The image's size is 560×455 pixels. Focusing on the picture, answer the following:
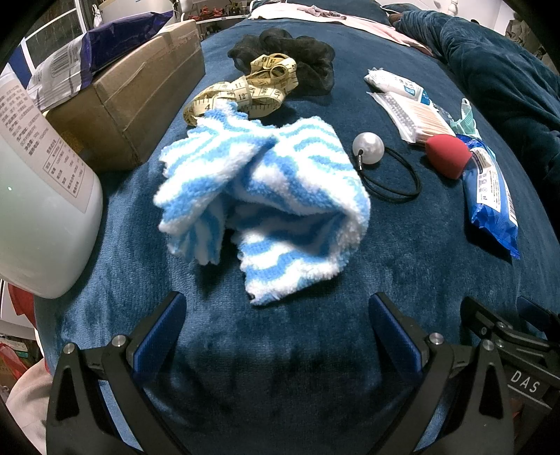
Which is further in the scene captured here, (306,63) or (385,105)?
(385,105)

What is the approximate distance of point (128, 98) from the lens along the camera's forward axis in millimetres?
99

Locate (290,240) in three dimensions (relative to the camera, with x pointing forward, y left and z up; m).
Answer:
(0.096, -0.005, -0.003)

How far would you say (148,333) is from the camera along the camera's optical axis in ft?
0.217

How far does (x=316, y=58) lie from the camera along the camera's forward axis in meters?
0.129

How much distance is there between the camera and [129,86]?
0.095 metres

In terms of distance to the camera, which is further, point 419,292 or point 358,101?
point 358,101

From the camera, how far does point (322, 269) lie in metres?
0.089

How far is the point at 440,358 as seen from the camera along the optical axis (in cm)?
4.9

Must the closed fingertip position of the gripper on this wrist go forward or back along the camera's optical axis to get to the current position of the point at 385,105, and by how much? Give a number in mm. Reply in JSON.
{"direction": "forward", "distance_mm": 27}

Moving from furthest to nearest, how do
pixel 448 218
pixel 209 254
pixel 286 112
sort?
pixel 286 112 > pixel 448 218 > pixel 209 254

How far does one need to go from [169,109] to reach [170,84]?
0.085 feet

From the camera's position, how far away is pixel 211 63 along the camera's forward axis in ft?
0.660

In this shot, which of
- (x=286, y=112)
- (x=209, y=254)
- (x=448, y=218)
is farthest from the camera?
(x=286, y=112)

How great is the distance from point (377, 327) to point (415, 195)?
0.283ft

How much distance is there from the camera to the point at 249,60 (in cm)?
12.3

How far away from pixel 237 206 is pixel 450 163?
0.508 feet

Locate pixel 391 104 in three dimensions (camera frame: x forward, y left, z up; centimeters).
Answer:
(15.2, -10.3, 11.8)

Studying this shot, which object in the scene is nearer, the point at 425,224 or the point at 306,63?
the point at 425,224

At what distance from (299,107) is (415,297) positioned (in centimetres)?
15.2

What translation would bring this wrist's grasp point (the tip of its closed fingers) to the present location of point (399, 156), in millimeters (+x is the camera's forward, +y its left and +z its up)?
(1, -88, 90)

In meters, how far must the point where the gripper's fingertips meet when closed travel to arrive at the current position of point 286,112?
0.125

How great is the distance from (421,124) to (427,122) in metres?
0.015

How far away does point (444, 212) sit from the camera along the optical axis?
11.4 cm

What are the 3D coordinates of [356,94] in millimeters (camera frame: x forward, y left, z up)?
(167, -75, 134)

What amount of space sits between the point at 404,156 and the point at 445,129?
0.075m

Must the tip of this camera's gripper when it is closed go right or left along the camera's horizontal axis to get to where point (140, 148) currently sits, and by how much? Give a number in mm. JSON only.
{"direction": "left", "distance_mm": 102}
